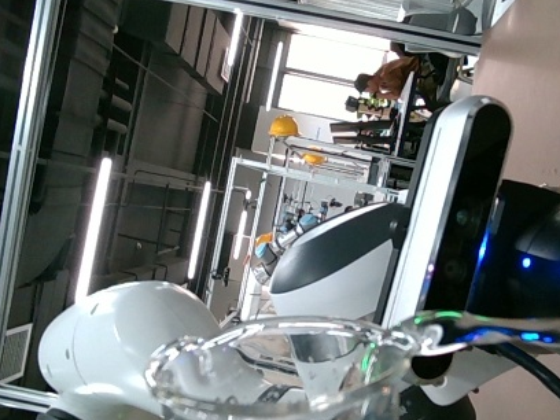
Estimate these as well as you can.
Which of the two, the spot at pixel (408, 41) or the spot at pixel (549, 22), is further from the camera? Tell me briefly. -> The spot at pixel (408, 41).
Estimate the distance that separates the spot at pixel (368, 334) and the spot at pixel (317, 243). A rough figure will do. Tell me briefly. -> The distance is about 16 centimeters.
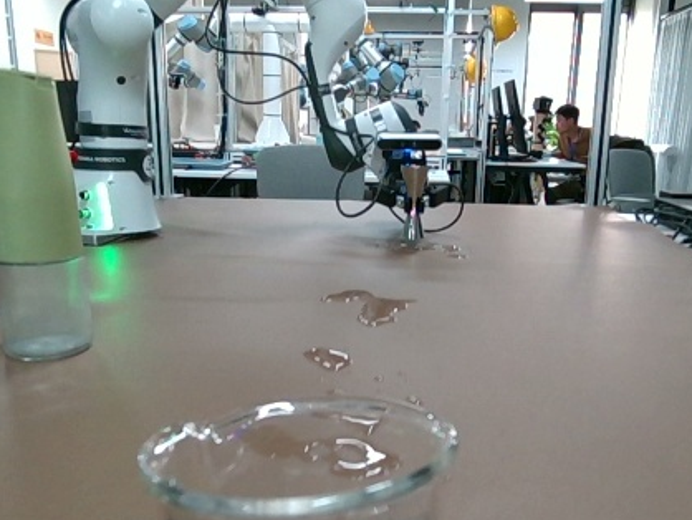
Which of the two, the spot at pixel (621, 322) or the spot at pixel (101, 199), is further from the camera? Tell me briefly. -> The spot at pixel (101, 199).
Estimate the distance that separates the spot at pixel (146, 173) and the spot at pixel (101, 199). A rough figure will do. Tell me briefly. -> The distance is about 9 centimeters.
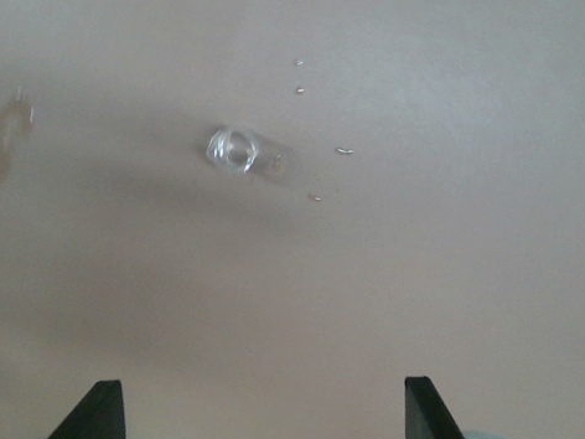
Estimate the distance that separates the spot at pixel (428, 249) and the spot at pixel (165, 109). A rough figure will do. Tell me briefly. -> The distance is about 36 centimeters.
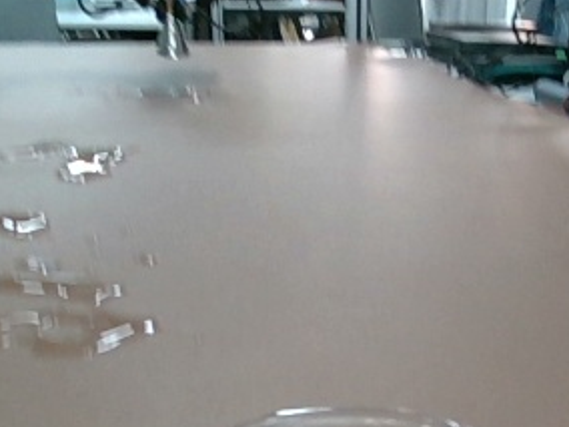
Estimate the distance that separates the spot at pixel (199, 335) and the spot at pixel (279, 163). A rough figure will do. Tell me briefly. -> The distance is about 33 centimeters.
